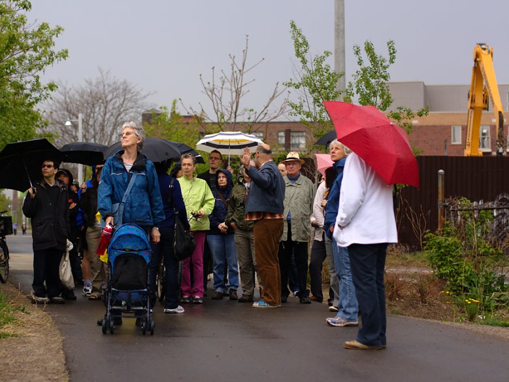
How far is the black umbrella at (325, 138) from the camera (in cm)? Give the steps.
Opposite edges: (316, 145), (334, 130)
Real size ≈ 33.1 cm
Size in the image = sqrt((334 - 316)^2 + (145 - 130)^2) = 23 px
Focal length ≈ 780 px
Depth = focal length * real size / size in the image = 780 * 33.1 / 23 = 1122.5 cm
